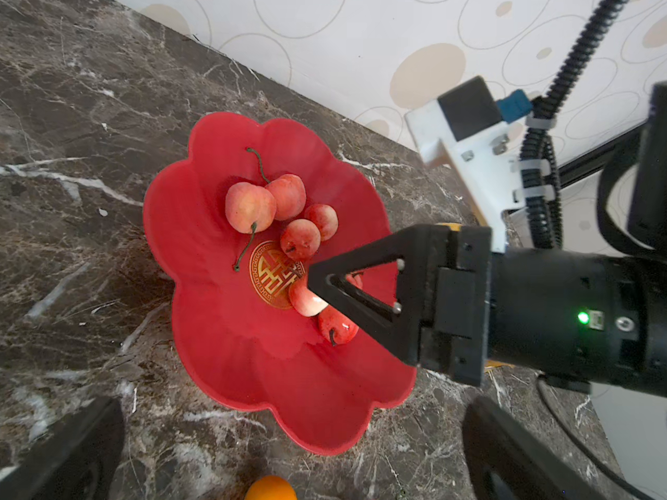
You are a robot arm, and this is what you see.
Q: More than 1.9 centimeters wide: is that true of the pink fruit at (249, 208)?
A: yes
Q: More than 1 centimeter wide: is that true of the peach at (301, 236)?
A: yes
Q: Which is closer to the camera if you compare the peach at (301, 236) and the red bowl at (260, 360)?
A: the red bowl
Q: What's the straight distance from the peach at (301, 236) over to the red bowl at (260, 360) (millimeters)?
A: 102 millimeters
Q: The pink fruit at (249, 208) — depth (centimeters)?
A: 27.9 centimeters
